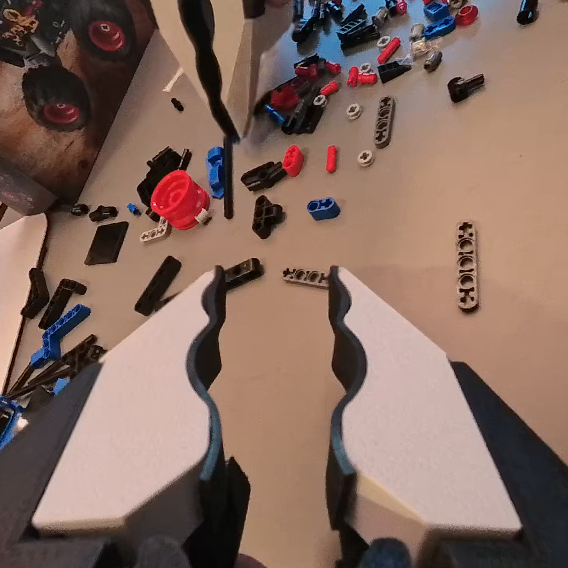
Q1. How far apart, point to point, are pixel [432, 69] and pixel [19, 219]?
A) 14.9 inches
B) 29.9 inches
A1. A

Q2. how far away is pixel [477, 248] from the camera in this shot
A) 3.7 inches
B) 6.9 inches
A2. B

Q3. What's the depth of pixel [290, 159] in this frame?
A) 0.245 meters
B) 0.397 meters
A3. A

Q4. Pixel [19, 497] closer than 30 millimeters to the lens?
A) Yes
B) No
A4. B

